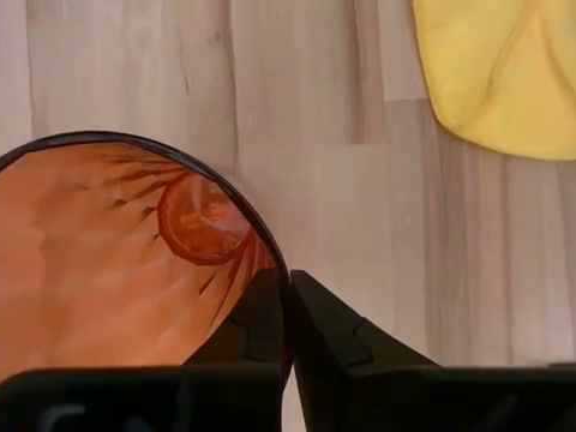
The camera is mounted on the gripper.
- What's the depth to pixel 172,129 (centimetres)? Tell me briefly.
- It's roughly 24.7 cm from the lens.
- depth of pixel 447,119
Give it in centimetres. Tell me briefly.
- Maybe 24.5 cm.
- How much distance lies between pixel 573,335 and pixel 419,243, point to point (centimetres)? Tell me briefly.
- Looks like 10.9 cm.
